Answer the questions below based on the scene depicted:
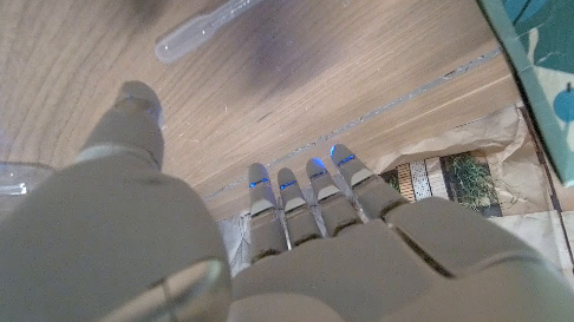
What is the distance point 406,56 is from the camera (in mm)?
239

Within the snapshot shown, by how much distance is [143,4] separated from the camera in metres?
0.144

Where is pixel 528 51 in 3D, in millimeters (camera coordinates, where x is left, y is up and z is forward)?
(-112, 46, 119)

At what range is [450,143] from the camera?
20.41 inches

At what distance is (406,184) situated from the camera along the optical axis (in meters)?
0.550

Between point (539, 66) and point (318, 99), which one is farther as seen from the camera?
point (318, 99)

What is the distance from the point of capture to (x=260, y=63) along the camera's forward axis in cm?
20.5

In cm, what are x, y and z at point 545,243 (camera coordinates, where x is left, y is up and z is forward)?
(-41.7, -12.3, 39.9)

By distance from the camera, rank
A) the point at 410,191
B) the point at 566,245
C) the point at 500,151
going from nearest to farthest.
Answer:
1. the point at 566,245
2. the point at 500,151
3. the point at 410,191

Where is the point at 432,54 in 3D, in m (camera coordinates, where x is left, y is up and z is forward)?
(-0.139, 0.092, 0.249)

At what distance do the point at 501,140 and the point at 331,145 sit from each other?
319 millimetres

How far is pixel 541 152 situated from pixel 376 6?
44.7cm

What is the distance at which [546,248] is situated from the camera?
398 mm

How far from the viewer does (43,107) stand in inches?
7.95

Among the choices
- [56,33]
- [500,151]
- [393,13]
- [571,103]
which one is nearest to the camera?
[571,103]

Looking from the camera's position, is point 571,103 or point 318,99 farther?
point 318,99

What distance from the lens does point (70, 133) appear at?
23.9cm

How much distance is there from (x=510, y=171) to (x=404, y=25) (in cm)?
40.5

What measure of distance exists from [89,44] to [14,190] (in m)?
0.253

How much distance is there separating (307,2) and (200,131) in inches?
6.74

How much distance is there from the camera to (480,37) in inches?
9.36

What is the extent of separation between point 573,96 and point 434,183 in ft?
1.479

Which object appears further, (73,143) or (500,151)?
(500,151)
